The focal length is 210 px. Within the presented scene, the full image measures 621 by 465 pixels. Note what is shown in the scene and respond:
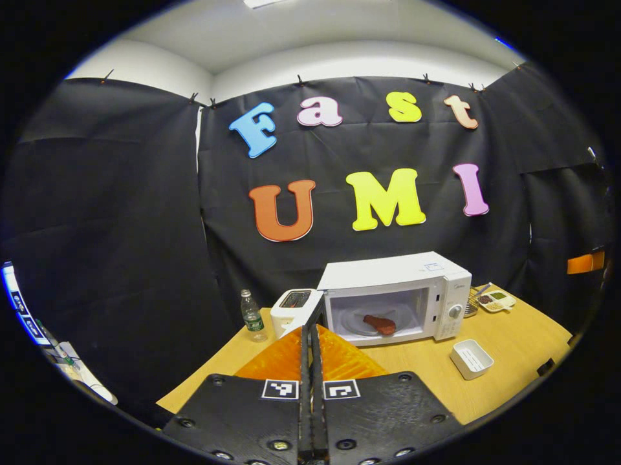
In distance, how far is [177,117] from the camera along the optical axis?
70.8cm

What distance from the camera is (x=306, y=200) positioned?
884 millimetres

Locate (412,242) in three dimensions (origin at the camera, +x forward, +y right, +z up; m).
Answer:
(0.847, 0.457, -0.050)

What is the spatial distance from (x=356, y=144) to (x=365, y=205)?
0.33 meters

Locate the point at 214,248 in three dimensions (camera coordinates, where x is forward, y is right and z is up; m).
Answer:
(0.882, -0.446, -0.086)

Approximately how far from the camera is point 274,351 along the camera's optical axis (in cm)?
10.1

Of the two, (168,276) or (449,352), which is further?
(168,276)

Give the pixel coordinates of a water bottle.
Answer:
[253,316]

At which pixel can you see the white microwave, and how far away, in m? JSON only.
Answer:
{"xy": [399, 274], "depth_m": 0.481}

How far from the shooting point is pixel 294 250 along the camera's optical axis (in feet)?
2.91

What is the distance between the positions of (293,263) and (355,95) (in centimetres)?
102.8

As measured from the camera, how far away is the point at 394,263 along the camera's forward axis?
0.58 meters

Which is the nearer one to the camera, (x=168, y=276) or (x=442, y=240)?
(x=168, y=276)

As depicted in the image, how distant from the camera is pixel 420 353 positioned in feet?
1.31

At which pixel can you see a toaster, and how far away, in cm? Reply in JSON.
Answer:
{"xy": [293, 302], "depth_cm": 56.7}

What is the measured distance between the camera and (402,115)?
823mm

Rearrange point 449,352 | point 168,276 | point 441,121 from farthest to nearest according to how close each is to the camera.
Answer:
point 441,121, point 168,276, point 449,352

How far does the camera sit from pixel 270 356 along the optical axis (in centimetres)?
9.4

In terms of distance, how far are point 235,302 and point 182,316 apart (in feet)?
0.93

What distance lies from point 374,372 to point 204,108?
1.35 meters
